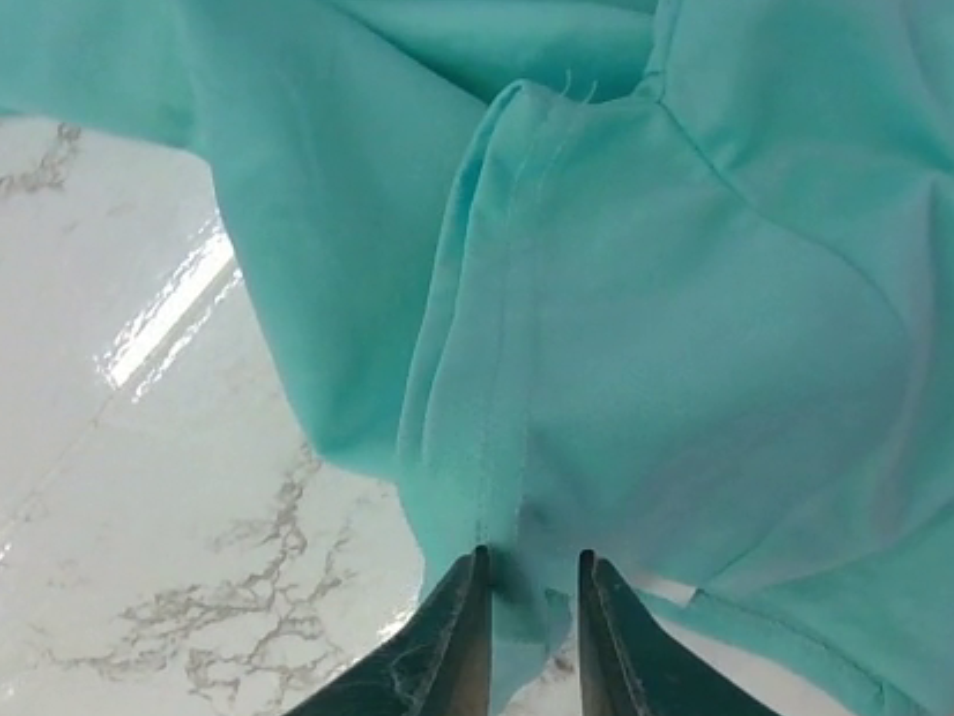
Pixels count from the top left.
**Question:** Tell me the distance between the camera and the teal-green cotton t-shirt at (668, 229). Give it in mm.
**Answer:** about 220 mm

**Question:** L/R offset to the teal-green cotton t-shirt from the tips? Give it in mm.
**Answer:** 33 mm to the right

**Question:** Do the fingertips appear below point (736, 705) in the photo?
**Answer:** no

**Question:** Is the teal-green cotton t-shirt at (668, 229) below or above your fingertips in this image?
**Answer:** above

